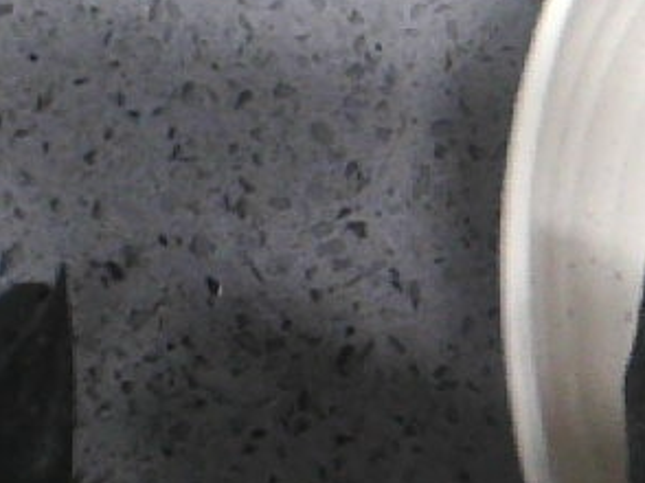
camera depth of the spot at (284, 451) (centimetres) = 14.6
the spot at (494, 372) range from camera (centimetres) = 15.4
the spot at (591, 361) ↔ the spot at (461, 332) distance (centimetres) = 1.8
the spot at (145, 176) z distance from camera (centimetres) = 14.4
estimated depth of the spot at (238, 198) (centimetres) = 14.7
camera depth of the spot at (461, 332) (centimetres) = 15.3
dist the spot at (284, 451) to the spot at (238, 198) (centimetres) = 3.3
